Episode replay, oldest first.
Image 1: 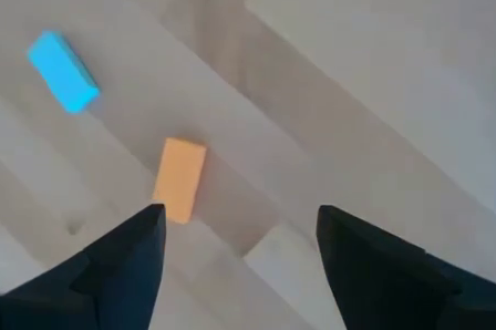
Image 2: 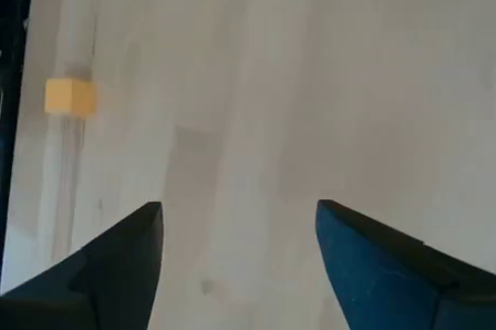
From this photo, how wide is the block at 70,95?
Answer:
4.3 centimeters
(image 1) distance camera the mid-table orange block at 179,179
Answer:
27.3 centimeters
